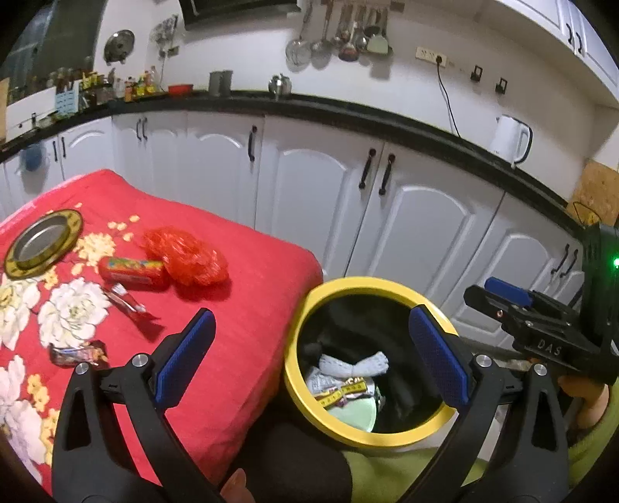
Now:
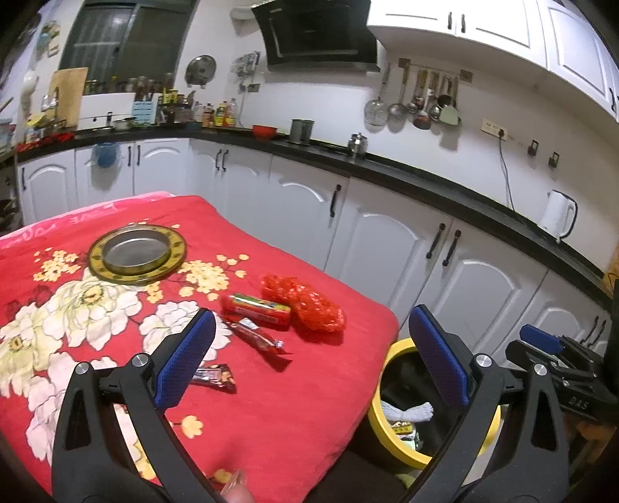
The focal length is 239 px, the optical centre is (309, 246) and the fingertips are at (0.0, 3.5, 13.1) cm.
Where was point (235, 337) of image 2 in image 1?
[113, 308]
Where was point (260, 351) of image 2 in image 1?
[133, 319]
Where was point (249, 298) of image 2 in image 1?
[124, 260]
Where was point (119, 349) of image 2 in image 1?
[25, 344]
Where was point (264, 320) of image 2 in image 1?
[140, 283]
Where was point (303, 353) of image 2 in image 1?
[179, 316]
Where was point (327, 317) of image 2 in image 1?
[195, 266]
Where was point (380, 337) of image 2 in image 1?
[284, 283]
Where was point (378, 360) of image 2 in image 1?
[280, 312]
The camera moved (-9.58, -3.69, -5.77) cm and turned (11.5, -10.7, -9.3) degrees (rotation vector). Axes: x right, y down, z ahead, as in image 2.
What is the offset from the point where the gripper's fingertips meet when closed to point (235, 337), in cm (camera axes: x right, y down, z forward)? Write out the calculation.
Match in image 1: (113, 308)
Lens distortion: too large to triangulate
Depth by eye ~ 26.6 cm
Right of the camera ~ -9.0 cm
Down from the camera ~ 11.1 cm
Offset = (right, down, depth) - fingertips = (-9.0, 11.1, 26.6) - (0.0, 3.5, 13.1) = (-9.0, 7.6, 13.5) cm
Between the fingers? no
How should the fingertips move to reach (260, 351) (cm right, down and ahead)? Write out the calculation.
Match in image 1: (133, 319)
Lens distortion: too large to triangulate
Depth by eye ~ 25.8 cm
Right of the camera ~ -5.7 cm
Down from the camera ~ 12.3 cm
Offset = (right, down, depth) - fingertips = (-5.7, 12.3, 25.8) - (0.0, 3.5, 13.1) = (-5.7, 8.8, 12.7) cm
Between the fingers? no
